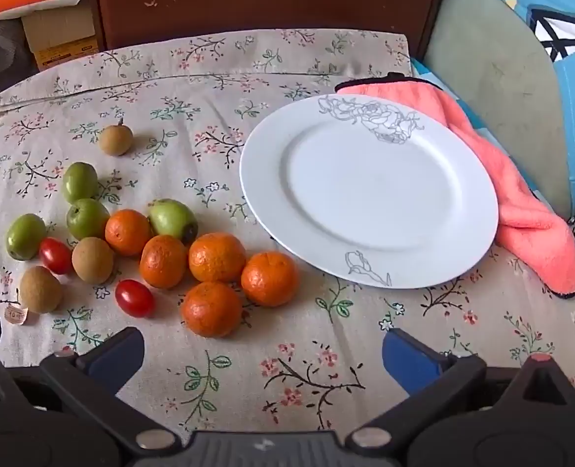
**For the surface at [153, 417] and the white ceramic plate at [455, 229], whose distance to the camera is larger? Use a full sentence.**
Of the surface at [153, 417] and the white ceramic plate at [455, 229], the one farther from the camera is the white ceramic plate at [455, 229].

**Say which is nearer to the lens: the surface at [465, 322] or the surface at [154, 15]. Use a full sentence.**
When the surface at [465, 322] and the surface at [154, 15] are compared by distance to the camera, the closer is the surface at [465, 322].

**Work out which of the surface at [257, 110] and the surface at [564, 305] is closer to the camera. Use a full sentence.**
Depth-wise, of the surface at [257, 110] and the surface at [564, 305], the nearer is the surface at [564, 305].

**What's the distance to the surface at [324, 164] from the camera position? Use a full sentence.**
The z-distance from the camera to the surface at [324, 164] is 0.285 meters.

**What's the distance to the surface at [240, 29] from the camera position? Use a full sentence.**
From where the picture was taken, the surface at [240, 29] is about 0.397 meters away.

